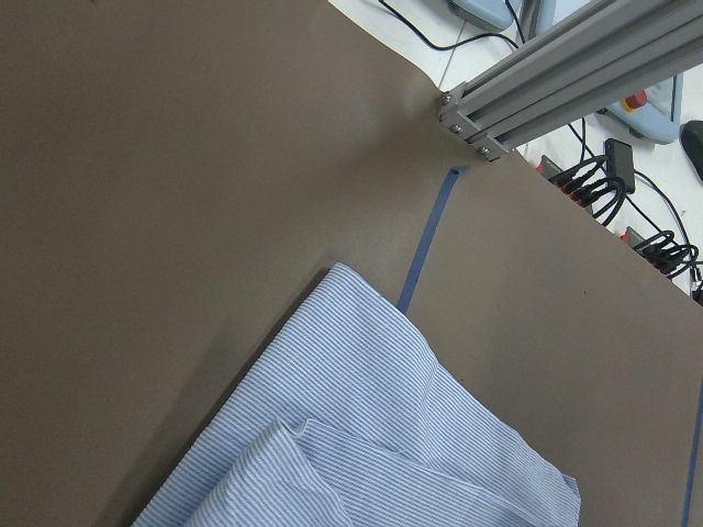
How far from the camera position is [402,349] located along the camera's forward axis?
1.158 ft

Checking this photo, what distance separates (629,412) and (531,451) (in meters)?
0.148

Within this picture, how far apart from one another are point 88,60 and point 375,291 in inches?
9.03

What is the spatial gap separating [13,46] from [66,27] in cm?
3.2

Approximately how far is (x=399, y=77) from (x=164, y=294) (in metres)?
0.254

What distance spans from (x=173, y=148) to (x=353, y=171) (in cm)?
13.0

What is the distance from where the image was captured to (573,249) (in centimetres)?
49.4

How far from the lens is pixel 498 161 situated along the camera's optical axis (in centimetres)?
45.8

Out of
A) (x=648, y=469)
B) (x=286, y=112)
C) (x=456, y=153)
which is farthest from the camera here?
(x=648, y=469)

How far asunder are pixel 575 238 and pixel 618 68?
204 millimetres

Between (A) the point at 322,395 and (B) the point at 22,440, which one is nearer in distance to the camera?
(B) the point at 22,440

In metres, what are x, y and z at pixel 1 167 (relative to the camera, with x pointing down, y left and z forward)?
(-0.054, 0.190, 0.276)

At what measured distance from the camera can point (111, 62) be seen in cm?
31.2

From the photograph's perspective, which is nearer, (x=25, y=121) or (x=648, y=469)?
(x=25, y=121)

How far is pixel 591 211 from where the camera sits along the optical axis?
0.640m

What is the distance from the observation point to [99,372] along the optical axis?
284mm

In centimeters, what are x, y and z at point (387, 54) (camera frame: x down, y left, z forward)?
(-17.2, -2.8, 41.4)

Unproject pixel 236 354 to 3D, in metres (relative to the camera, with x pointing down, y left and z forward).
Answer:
(0.055, 0.073, 0.322)

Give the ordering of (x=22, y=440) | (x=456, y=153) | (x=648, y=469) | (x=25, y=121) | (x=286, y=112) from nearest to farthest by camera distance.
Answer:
(x=22, y=440)
(x=25, y=121)
(x=286, y=112)
(x=456, y=153)
(x=648, y=469)

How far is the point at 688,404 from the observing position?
0.548m

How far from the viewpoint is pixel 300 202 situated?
360 millimetres

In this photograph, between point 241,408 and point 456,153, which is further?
point 456,153

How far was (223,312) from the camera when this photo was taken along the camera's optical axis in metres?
0.322
